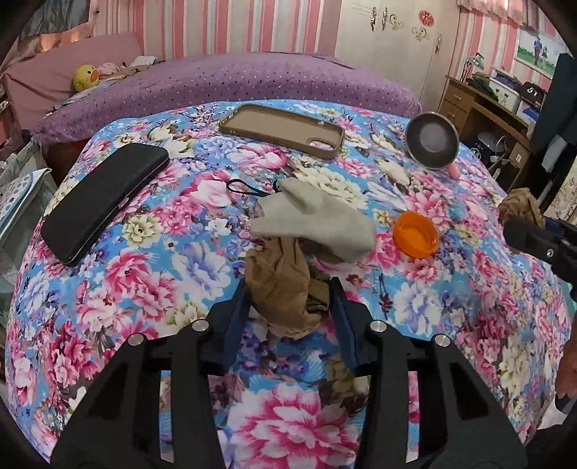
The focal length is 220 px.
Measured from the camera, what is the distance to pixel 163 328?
0.101 metres

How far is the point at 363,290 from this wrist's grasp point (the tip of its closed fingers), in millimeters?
48

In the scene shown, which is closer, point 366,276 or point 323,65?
point 366,276

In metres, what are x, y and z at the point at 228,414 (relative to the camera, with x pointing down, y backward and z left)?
(0.088, -0.077, 0.029)

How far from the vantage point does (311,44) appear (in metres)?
1.952

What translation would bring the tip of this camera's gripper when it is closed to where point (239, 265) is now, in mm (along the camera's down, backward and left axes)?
(-13, -5, 30)

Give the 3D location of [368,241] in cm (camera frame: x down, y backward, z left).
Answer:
(0.5, -10.3, -3.9)

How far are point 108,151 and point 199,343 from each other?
0.282 m

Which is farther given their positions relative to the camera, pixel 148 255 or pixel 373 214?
pixel 373 214

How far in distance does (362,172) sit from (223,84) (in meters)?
0.739

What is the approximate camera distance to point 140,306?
0.348 feet

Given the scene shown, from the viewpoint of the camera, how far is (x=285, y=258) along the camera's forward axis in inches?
4.07

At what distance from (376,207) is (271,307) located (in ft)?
0.425

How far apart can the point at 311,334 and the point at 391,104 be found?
103.0 cm

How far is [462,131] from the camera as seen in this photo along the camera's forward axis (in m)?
1.436

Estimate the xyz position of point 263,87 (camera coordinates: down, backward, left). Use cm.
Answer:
(-53.3, -71.3, 9.5)

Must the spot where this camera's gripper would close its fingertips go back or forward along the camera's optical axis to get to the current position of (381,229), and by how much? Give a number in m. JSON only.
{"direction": "forward", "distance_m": 0.034}

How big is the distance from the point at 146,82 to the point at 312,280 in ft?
3.494

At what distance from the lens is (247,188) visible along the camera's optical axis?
18.2 cm

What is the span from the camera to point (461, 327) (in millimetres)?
111

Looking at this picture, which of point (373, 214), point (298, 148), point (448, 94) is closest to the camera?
point (373, 214)

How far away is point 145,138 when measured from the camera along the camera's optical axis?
226 millimetres

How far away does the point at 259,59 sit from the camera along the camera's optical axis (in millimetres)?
965

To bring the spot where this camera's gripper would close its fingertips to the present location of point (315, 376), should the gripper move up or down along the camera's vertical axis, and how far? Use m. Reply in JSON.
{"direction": "down", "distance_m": 0.039}

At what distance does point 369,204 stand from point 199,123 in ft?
0.757

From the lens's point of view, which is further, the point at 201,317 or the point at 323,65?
the point at 323,65

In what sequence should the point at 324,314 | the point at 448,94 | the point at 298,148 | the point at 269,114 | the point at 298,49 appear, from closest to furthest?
the point at 324,314, the point at 298,148, the point at 269,114, the point at 448,94, the point at 298,49
